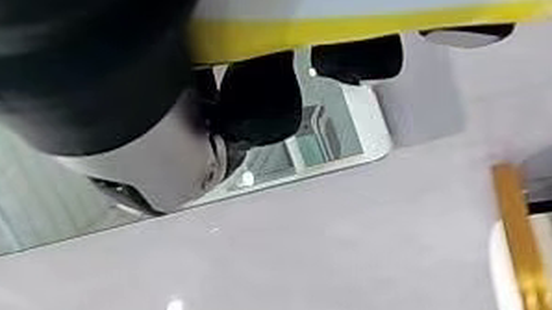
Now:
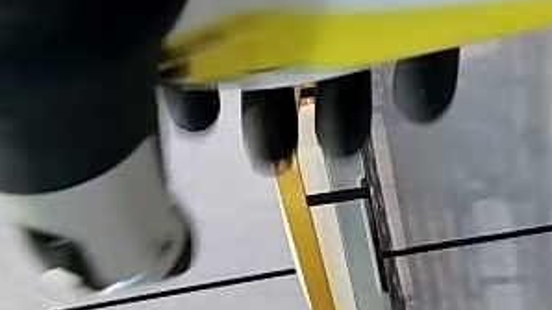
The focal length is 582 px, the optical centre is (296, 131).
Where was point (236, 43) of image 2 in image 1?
moved
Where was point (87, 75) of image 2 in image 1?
on the gripper
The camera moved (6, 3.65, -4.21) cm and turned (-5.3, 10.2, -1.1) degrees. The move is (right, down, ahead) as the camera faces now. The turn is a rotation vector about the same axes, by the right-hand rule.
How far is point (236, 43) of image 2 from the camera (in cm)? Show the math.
Match in image 1: it moved, so can't triangulate
Depth by eye ≈ 13.1 cm
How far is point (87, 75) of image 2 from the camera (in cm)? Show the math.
Match in image 1: it moves with the camera, so can't triangulate
Depth by eye ≈ 7.2 cm
